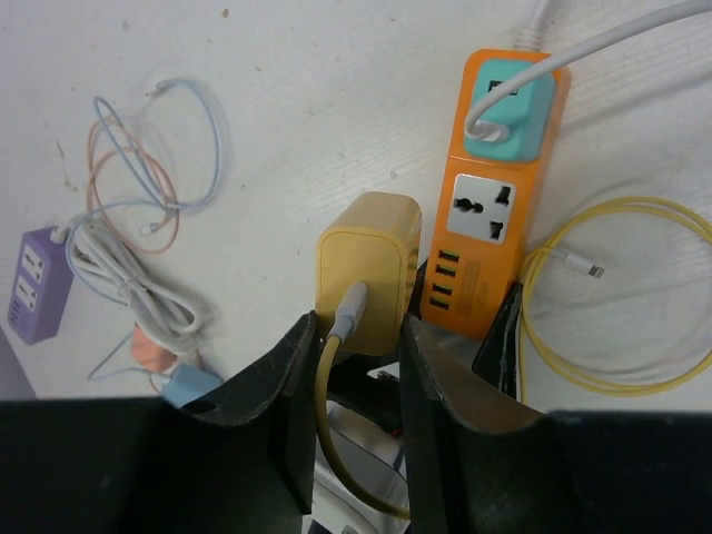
Which of these two is further from the camera: the yellow plug at (367, 260), the strip at (490, 223)? Reply in plain English.
=> Given the yellow plug at (367, 260) and the strip at (490, 223), the farther one from the lens is the strip.
Guess how far pixel (516, 169) is from the lens. Reply in plain English.
=> Pixel (516, 169) is at a depth of 224 mm.
Roughly how far is pixel (209, 234) from the yellow plug at (367, 260) in the actual scene? Reply in plain English.
=> The Euclidean distance from pixel (209, 234) to the yellow plug at (367, 260) measures 295 mm.
Where along the depth axis is pixel (139, 225), counting from the camera? Reply in plain English.
=> Pixel (139, 225) sits 419 mm from the camera.
